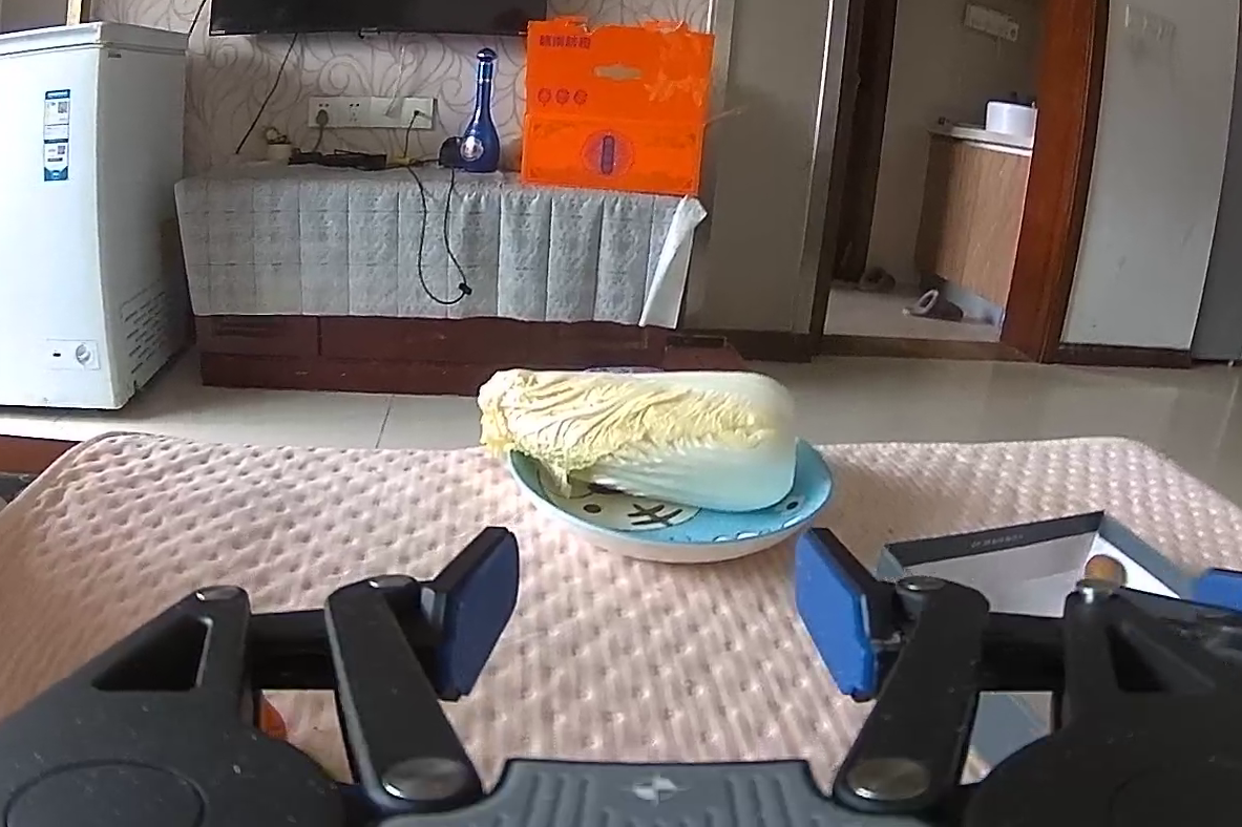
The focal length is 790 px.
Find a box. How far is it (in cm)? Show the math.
Pixel: (616, 99)
Endpoints: (527, 100), (705, 111)
Size in pixels = √((705 − 527)² + (111 − 100)²) = 178 px
Actual size ≈ 39.9 cm
Depth = focal length × actual size ÷ size in pixels = 790 × 39.9 ÷ 178 = 177.1 cm
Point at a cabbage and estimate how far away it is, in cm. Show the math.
Pixel: (710, 440)
Endpoints: (481, 438), (795, 442)
Size in pixels = √((795 − 481)² + (442 − 438)²) = 314 px
Actual size ≈ 20.0 cm
Depth = focal length × actual size ÷ size in pixels = 790 × 20.0 ÷ 314 = 50.3 cm
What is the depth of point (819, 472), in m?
0.501
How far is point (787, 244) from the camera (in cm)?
229.3
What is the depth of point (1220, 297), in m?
2.806
